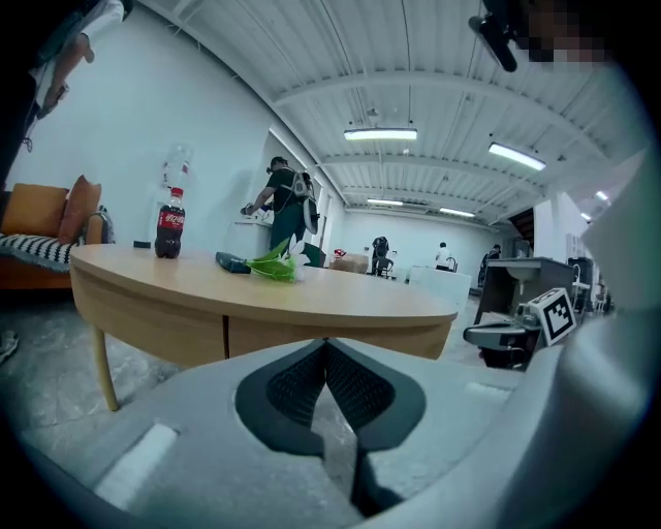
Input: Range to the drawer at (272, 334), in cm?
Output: 16.0
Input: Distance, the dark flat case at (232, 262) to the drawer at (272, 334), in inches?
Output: 6.9
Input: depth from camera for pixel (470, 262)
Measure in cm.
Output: 404.2
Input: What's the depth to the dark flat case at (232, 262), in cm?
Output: 26.7
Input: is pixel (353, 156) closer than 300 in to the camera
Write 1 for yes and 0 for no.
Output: 1
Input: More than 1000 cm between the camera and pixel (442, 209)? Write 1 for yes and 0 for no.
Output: 0
